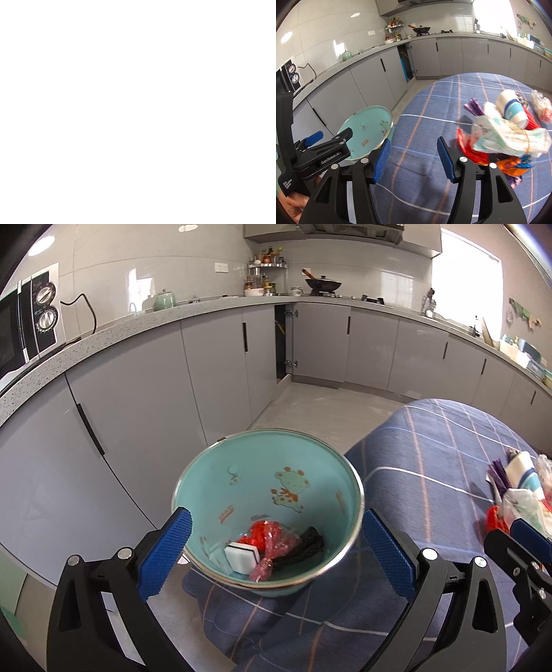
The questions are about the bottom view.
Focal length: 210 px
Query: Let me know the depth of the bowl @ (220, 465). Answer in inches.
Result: Maybe 12.3 inches.
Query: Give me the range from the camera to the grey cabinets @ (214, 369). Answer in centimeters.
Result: Close to 78.0 centimeters.
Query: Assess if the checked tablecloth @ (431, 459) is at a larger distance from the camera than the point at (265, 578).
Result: No.
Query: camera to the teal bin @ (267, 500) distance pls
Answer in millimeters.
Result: Maybe 400 millimeters.
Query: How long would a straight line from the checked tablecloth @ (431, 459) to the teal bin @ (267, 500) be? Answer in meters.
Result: Straight line: 0.294 meters.
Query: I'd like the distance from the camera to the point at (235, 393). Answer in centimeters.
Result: The point at (235, 393) sits about 98.6 centimeters away.
